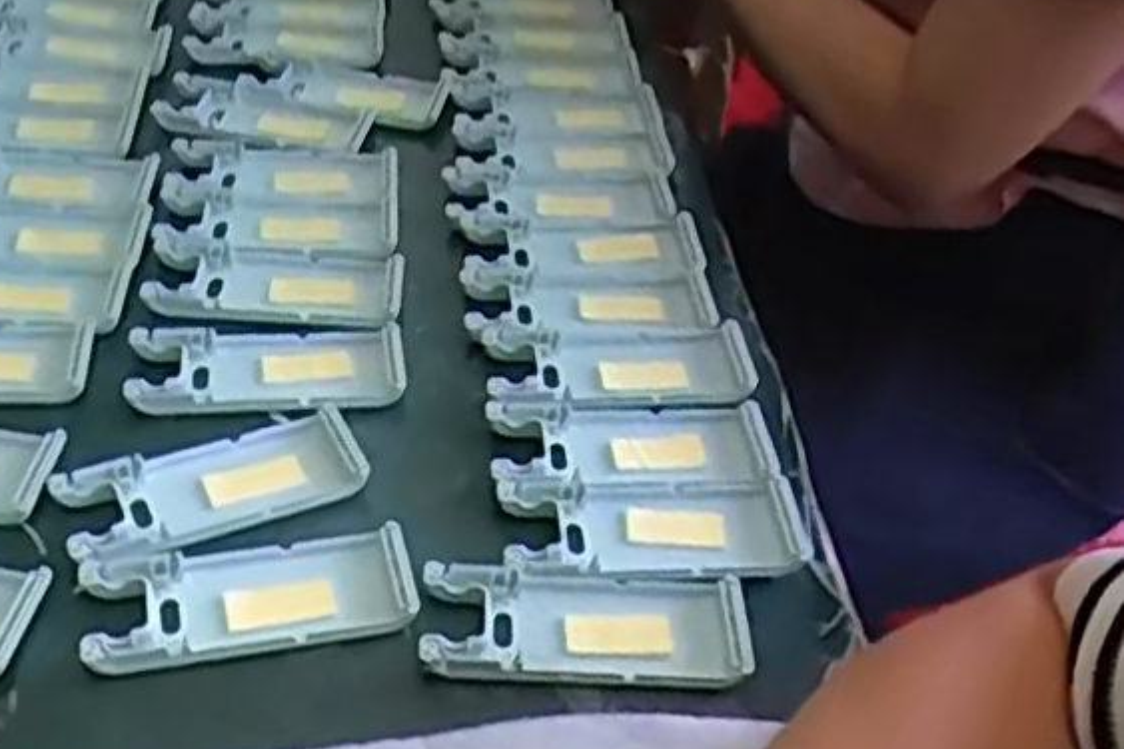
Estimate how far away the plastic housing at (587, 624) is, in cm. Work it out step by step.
Edge pixels: (420, 637), (754, 656)
True span: about 10.9 cm
Span in pixels = sqrt((754 - 420)^2 + (656 - 637)^2) = 335 px
Focal length: about 1200 px
Distance = focal length * true span / span in pixels = 1200 * 10.9 / 335 = 39.0 cm
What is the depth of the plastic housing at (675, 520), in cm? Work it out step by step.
Edge pixels: (504, 554), (808, 538)
True span: about 10.7 cm
Span in pixels = sqrt((808 - 504)^2 + (554 - 538)^2) = 304 px
Distance = focal length * true span / span in pixels = 1200 * 10.7 / 304 = 42.2 cm
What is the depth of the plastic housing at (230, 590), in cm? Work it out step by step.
Edge pixels: (81, 638), (417, 586)
True span: about 11.1 cm
Span in pixels = sqrt((417 - 81)^2 + (638 - 586)^2) = 340 px
Distance = focal length * true span / span in pixels = 1200 * 11.1 / 340 = 39.2 cm
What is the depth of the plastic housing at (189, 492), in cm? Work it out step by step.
Edge pixels: (67, 540), (368, 463)
True span: about 11.0 cm
Span in pixels = sqrt((368 - 67)^2 + (540 - 463)^2) = 311 px
Distance = focal length * true span / span in pixels = 1200 * 11.0 / 311 = 42.4 cm
